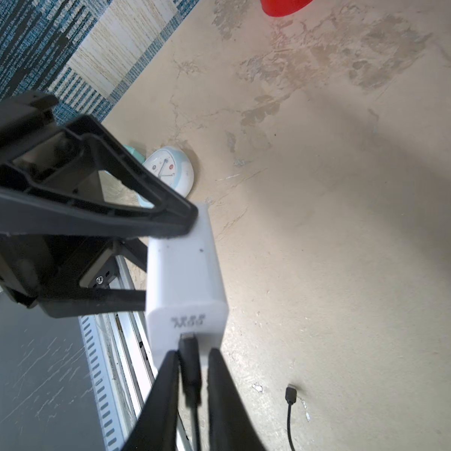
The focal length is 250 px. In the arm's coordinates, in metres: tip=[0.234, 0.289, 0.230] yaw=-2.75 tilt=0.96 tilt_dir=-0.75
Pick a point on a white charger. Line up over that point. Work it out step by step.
White charger: pixel (185, 280)
Spot straight below the gripper: (195, 368)
Gap right in the picture ≈ 0.003 m
Gap up in the picture ≈ 0.028 m
Picture right, in the arm's axes = (cos(yaw), sin(yaw)) = (cos(-2.75), sin(-2.75)) = (-0.924, -0.382)
Picture up, in the arm's axes = (-sin(yaw), cos(yaw)) = (0.382, -0.924)
Move = gap right · picture right + gap up · picture up = 0.003 · (-0.924, -0.382) + 0.028 · (0.382, -0.924) = (0.008, -0.027) m
Goal = tip + move = (0.234, 0.289) + (0.008, -0.027) = (0.242, 0.262) m
Length of the move = √(0.008² + (-0.027)²) = 0.028 m
Lined up to begin with (within 0.02 m)? 0.028 ≥ 0.02, so no
